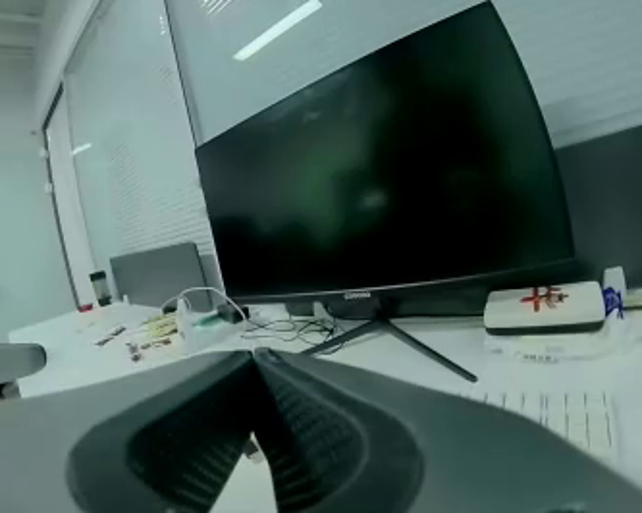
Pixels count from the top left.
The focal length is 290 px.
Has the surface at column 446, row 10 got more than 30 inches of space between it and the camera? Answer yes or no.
No.
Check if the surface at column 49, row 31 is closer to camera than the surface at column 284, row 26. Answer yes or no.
No.
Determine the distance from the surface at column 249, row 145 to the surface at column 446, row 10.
17.9 inches.
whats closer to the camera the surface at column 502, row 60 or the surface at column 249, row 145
The surface at column 502, row 60.
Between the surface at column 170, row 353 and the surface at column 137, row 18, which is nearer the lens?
The surface at column 170, row 353.
